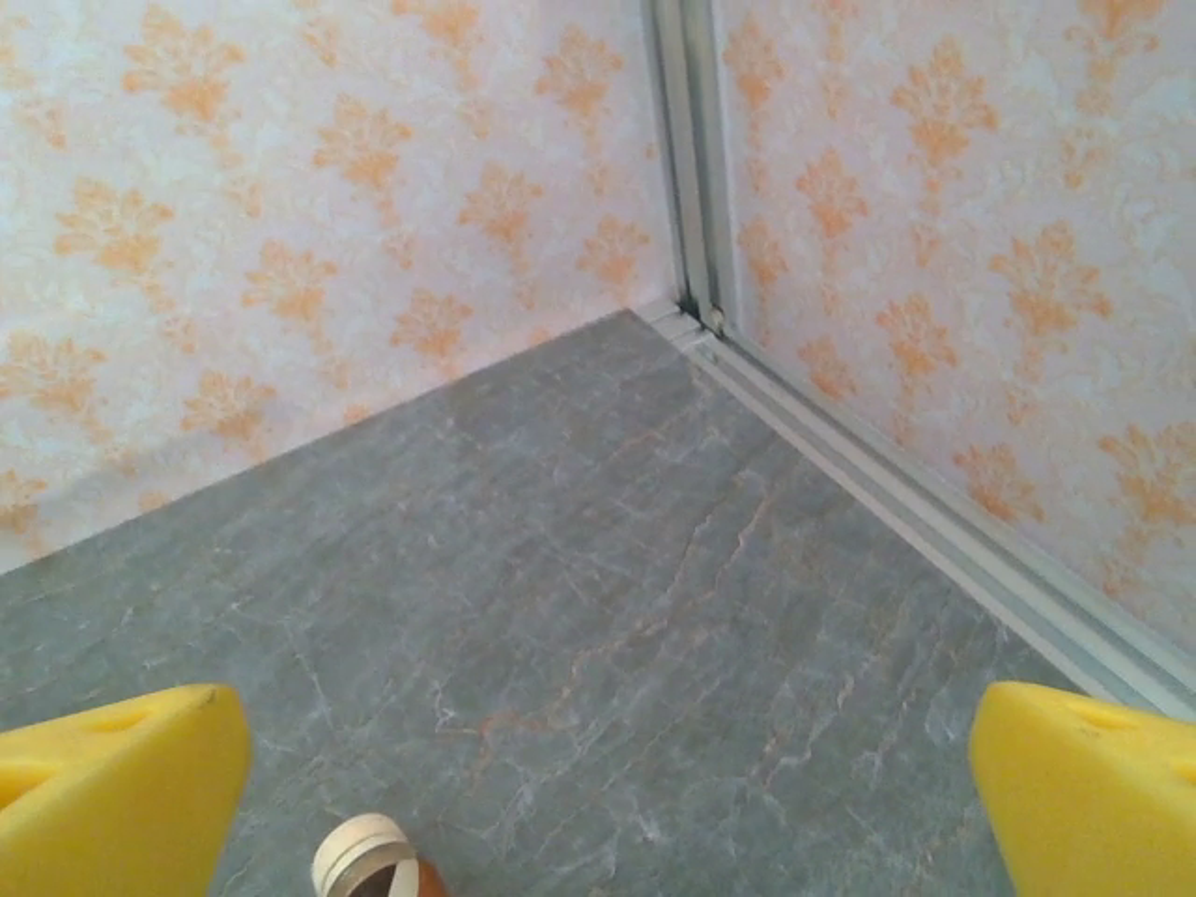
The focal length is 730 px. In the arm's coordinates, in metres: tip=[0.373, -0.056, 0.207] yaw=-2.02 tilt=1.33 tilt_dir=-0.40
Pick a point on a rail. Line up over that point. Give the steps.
Rail: pixel (897, 496)
Going straight down, the gripper lands: below the picture
Offset right in the picture ≈ 0.111 m
Offset up in the picture ≈ 0.217 m
Picture right, in the arm's axes = (cos(yaw), sin(yaw)) = (cos(-2.02), sin(-2.02)) = (-0.434, -0.901)
Picture up, in the arm's axes = (-sin(yaw), cos(yaw)) = (0.901, -0.434)
Move = offset right × picture right + offset up × picture up = 0.111 × (-0.434, -0.901) + 0.217 × (0.901, -0.434) = (0.147, -0.194) m
Target = tip + move = (0.373, -0.056) + (0.147, -0.194) = (0.520, -0.250) m
Distance to move = √(0.147² + (-0.194)²) = 0.243 m
Lined up already (within 0.02 m)? 0.243 ≥ 0.02, so no
